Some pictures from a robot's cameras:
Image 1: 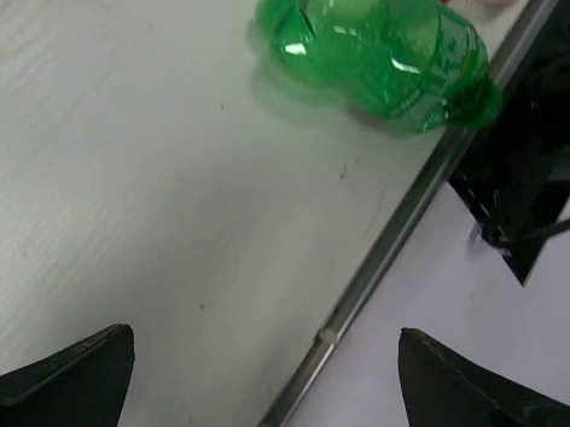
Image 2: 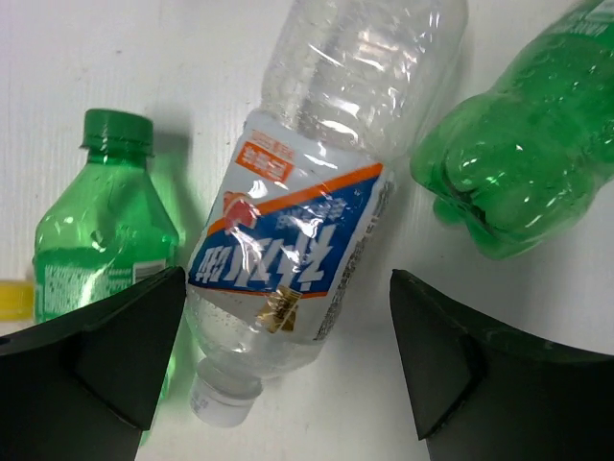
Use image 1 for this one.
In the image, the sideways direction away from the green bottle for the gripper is left.
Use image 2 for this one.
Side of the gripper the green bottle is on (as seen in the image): right
